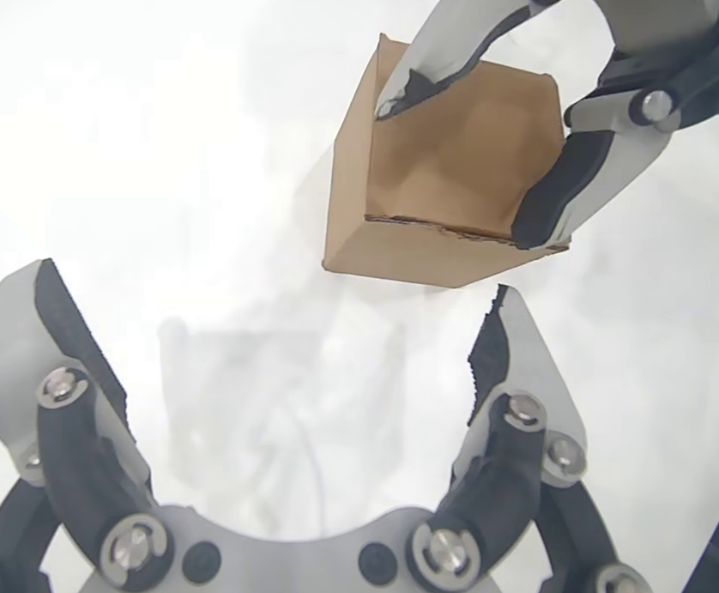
deeper of the spot at <543, 557> and the spot at <244, 431>	the spot at <543, 557>
which nearer the spot at <523, 117> vs the spot at <428, 332>	the spot at <523, 117>
the spot at <243, 479> depth (from camera)	7.7 in
camera-to-spot at <455, 112> distance	6.5 in
depth at the spot at <577, 549>	2.9 in
the spot at <243, 479> ↔ the spot at <523, 117> distance	8.0 in
spatial distance the spot at <455, 112> to the spot at <244, 431>	6.7 in
line length the spot at <577, 549> to the spot at <543, 557>	7.6 in
